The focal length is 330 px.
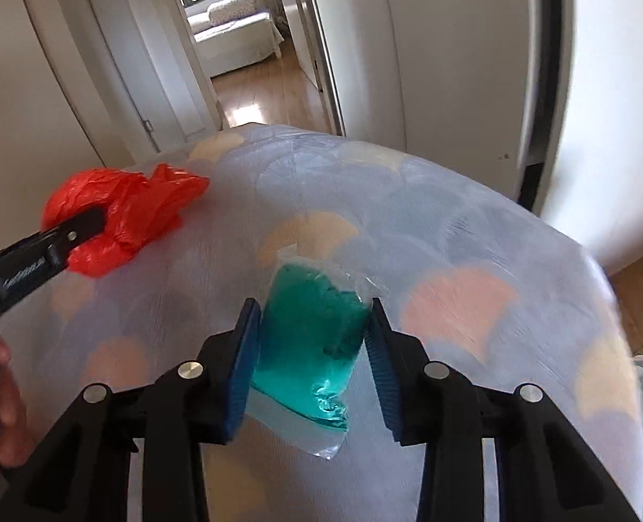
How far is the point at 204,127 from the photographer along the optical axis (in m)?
2.06

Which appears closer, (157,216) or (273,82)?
(157,216)

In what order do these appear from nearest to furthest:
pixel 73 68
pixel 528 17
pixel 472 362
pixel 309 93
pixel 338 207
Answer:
pixel 472 362 → pixel 338 207 → pixel 528 17 → pixel 73 68 → pixel 309 93

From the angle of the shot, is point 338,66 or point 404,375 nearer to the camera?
point 404,375

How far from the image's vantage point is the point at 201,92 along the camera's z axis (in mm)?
1864

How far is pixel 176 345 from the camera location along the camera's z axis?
0.561ft

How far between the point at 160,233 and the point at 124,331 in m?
0.08

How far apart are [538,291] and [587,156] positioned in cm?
39.8

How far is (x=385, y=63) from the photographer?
2.518 ft

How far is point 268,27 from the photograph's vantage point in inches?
108.73

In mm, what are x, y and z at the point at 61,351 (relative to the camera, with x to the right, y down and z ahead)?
(-195, 74, 182)

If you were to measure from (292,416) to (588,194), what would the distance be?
597mm

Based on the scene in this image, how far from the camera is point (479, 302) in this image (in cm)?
14.9

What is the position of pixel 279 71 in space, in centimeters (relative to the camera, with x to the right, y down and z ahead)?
(-39.9, -179.7, 271.9)

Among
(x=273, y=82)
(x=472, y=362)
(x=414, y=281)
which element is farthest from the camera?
(x=273, y=82)

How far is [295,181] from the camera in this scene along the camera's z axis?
0.767 ft

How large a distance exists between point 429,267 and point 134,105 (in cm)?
229.2

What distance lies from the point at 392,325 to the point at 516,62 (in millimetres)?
378

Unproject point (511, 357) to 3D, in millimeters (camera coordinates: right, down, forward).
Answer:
(88, 46, 128)

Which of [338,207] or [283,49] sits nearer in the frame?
[338,207]

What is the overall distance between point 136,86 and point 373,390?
2.30 m

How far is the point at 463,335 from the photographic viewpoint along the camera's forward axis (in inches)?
5.59

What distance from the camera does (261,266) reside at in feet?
0.64
